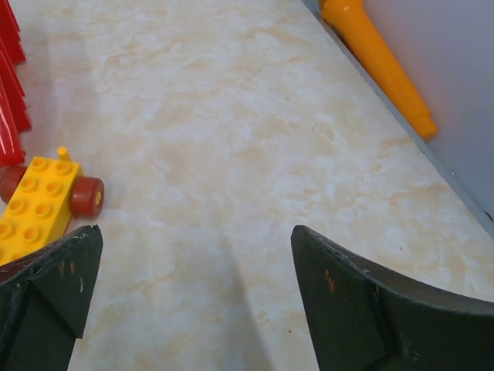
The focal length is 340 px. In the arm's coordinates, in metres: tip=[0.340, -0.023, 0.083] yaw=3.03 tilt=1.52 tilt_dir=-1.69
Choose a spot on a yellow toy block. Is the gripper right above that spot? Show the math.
Yellow toy block: at (35, 218)
Where the gripper would land: (191, 291)
Error right in the picture ≈ -0.092 m
Error up in the picture ≈ 0.030 m
Picture right, in the arm's axes = (cos(yaw), sin(yaw)) = (cos(3.03), sin(3.03)) = (-0.994, 0.111)
Picture up, in the arm's axes = (-sin(yaw), cos(yaw)) = (-0.111, -0.994)
Move = error right × picture right + error up × picture up = -0.092 × (-0.994, 0.111) + 0.030 × (-0.111, -0.994) = (0.088, -0.040) m
Target = tip + move = (0.340, -0.023) + (0.088, -0.040) = (0.428, -0.063) m
Length of the move = √(0.088² + (-0.040)²) = 0.097 m
Lined up (within 0.02 m)? 0.097 ≥ 0.02, so no
